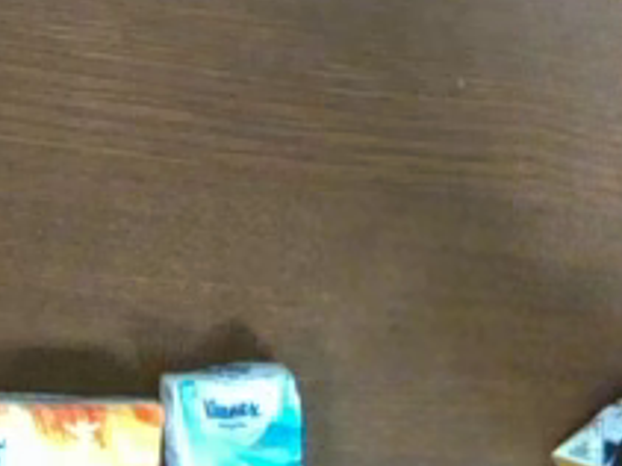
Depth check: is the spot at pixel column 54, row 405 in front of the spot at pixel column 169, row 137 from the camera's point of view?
yep
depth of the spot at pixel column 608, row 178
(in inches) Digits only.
18.7
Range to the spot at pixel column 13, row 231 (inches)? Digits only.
15.6
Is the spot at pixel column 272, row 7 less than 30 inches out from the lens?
yep
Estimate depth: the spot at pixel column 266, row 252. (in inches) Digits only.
16.7
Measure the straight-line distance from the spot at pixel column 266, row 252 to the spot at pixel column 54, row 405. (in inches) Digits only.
4.6
